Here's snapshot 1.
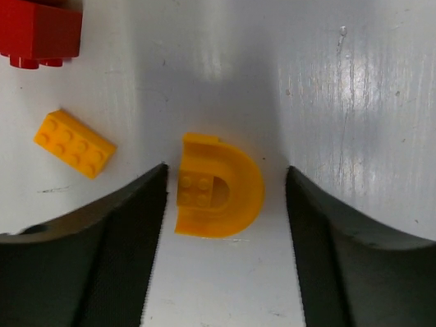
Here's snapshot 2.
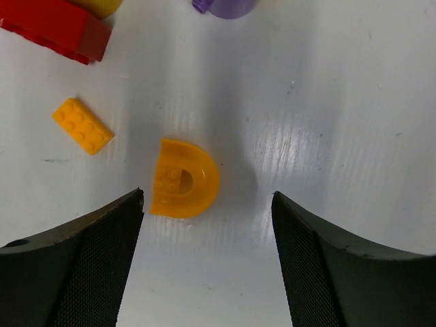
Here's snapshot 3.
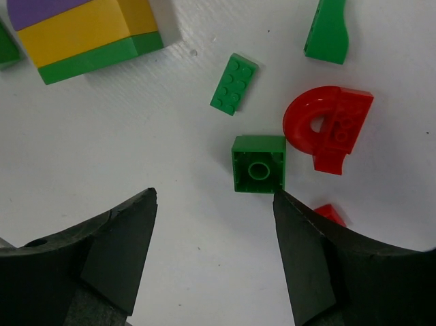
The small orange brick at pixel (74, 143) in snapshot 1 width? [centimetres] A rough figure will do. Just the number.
2
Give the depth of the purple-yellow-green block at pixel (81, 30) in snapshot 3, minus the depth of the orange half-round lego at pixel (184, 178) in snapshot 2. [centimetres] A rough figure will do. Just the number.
-4
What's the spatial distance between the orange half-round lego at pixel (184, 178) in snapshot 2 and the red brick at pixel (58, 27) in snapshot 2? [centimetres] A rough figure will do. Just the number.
10
